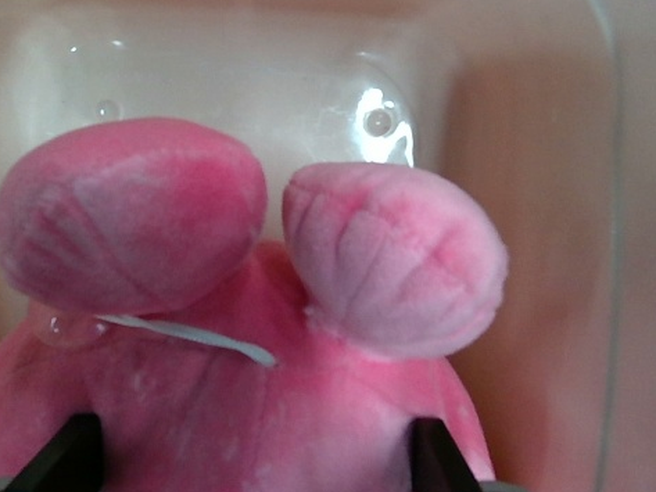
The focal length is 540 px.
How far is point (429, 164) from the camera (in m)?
0.236
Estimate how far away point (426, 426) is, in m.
0.139
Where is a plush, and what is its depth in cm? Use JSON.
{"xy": [257, 376], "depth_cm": 14.6}
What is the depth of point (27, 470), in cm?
12.0
